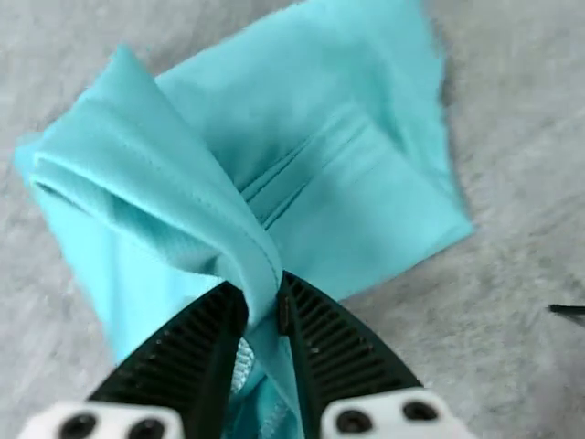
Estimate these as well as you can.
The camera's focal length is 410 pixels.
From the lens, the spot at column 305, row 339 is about ten centimetres away.
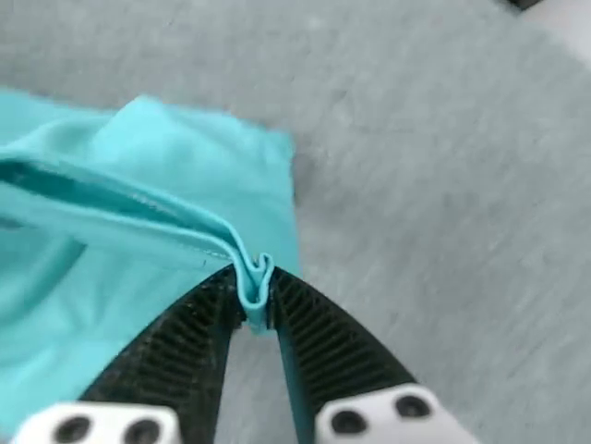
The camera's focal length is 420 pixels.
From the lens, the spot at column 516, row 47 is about thirty-three centimetres away.
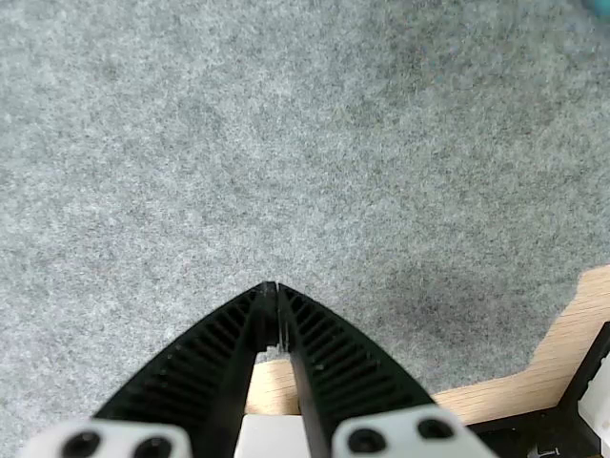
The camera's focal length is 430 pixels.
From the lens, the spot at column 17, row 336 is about twenty-five centimetres away.
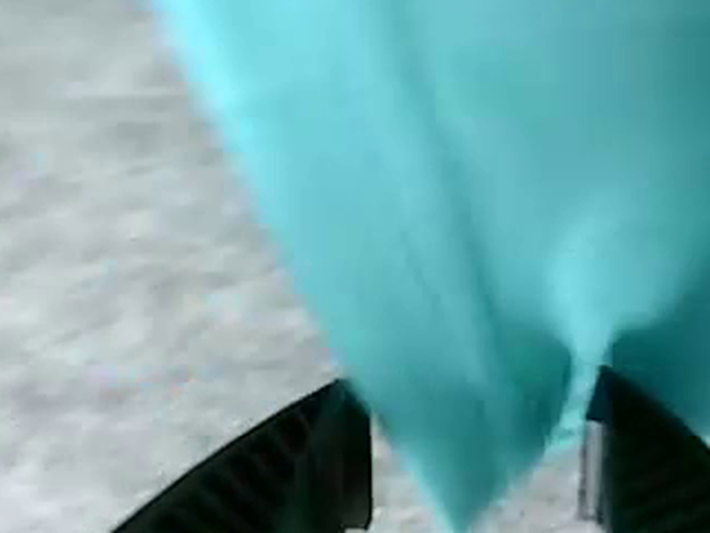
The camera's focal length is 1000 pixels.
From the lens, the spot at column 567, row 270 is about twelve centimetres away.
